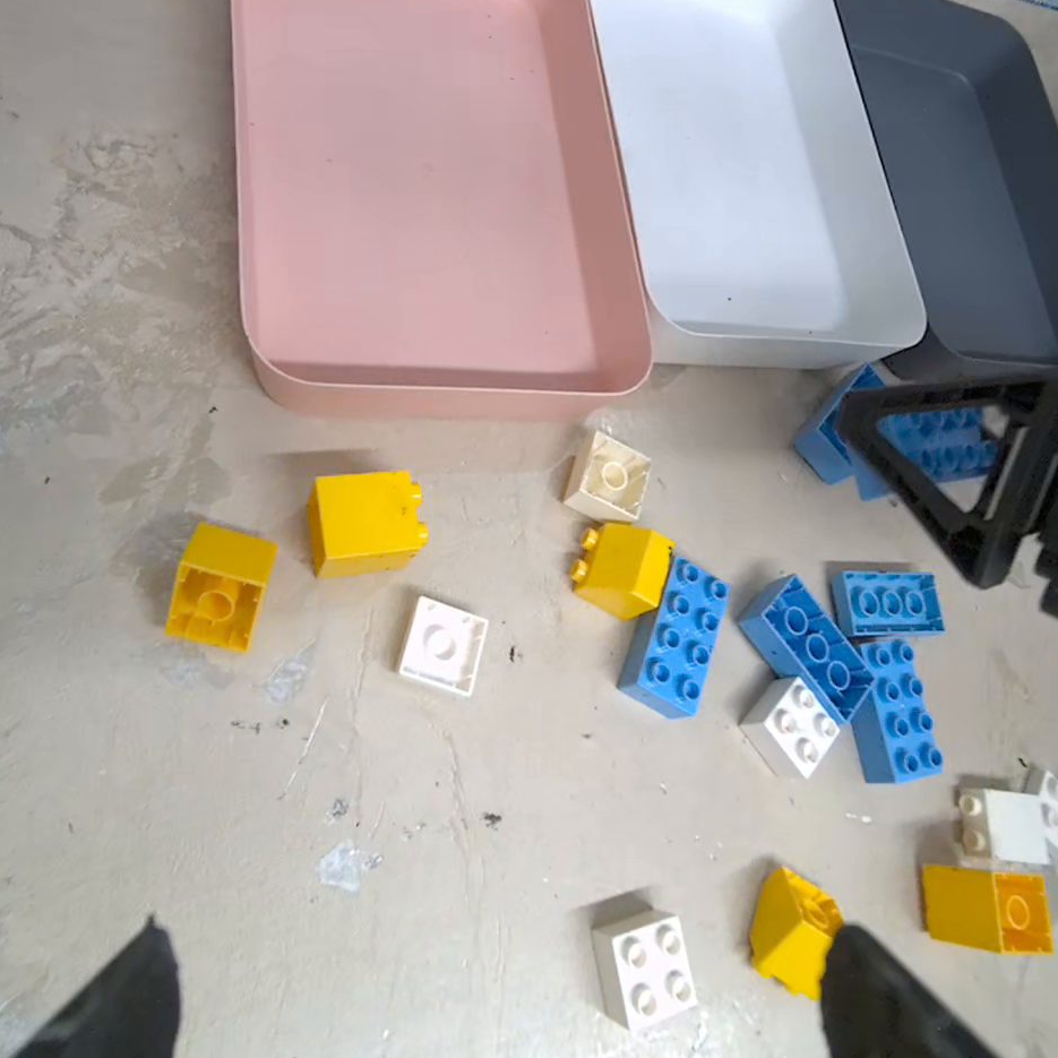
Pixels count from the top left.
Query: how wide would u say the yellow brick at (621, 573) is
(Unit: cm) Round it. Number only.
Result: 4
Query: I want to know how far the studs-up blue brick at (673, 639) is from the yellow brick at (621, 573). (Unit: cm) Round it. Number only.
Result: 4
